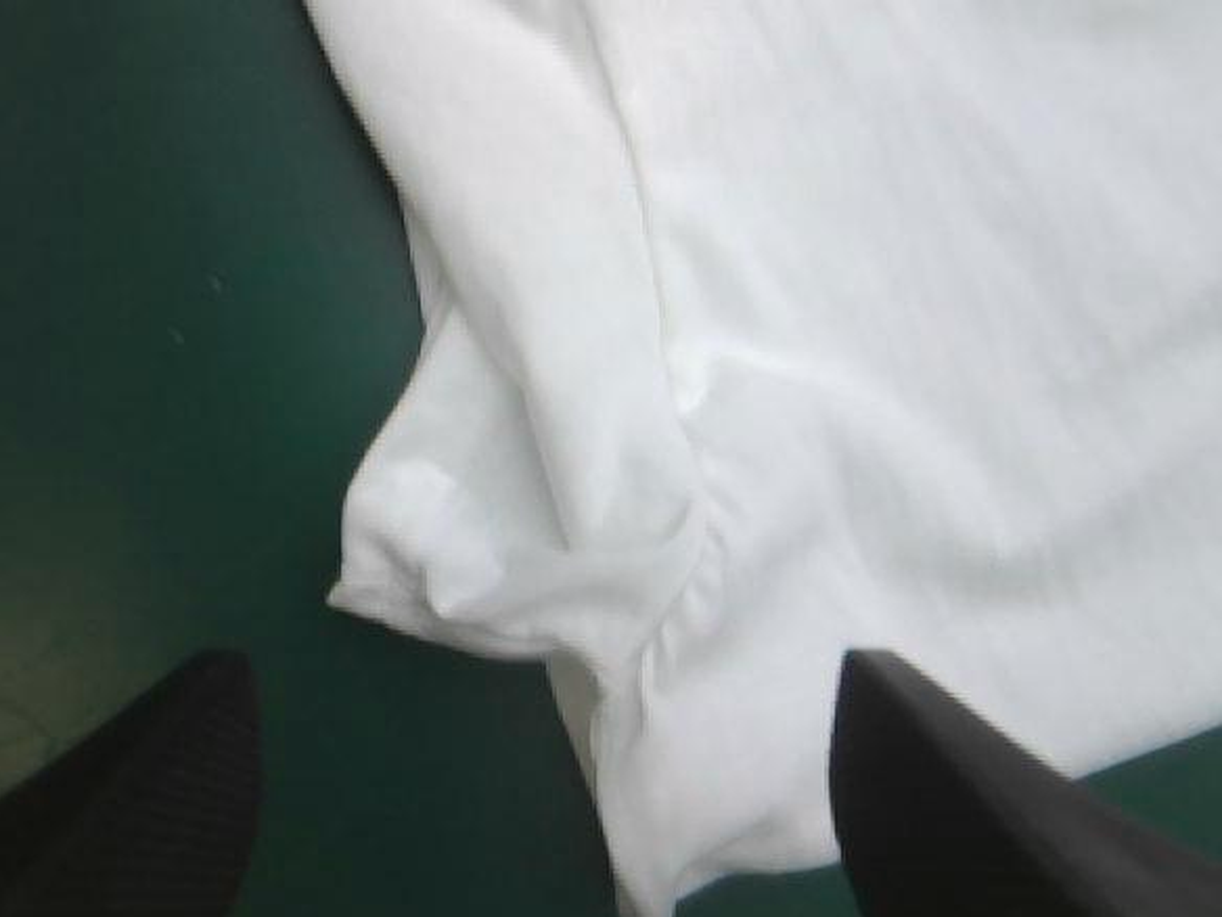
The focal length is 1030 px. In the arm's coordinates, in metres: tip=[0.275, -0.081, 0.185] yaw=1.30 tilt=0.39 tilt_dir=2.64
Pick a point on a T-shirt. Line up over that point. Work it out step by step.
T-shirt: at (553, 526)
Spot straight below the gripper: (509, 608)
Gap right in the image ≈ 0.010 m
Gap up in the image ≈ 0.016 m
Image right, in the arm's axes = (cos(yaw), sin(yaw)) = (cos(1.30), sin(1.30)) = (0.267, 0.964)
Image up, in the arm's axes = (-sin(yaw), cos(yaw)) = (-0.964, 0.267)
Move = gap right · image right + gap up · image up = 0.010 · (0.267, 0.964) + 0.016 · (-0.964, 0.267) = (-0.013, 0.014) m
Goal = tip + move = (0.275, -0.081) + (-0.013, 0.014) = (0.262, -0.067) m
Length of the move = √((-0.013)² + 0.014²) = 0.019 m
Already lined up (within 0.02 m)? 0.019 < 0.02, so yes
